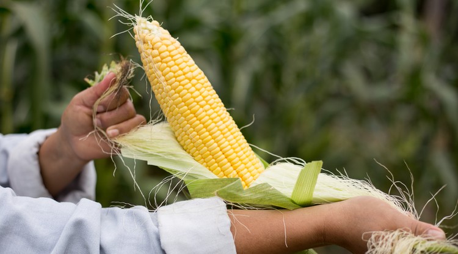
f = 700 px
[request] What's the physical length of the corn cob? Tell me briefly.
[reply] About 19.0 cm, I think.
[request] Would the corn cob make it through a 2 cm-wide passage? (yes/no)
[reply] no
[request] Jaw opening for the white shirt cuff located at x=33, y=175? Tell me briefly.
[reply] 10.2 cm or so.
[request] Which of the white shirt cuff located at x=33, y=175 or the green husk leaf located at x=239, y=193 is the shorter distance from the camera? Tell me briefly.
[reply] The green husk leaf, by the look of it.
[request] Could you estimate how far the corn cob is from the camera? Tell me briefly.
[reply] That's 65.6 cm.
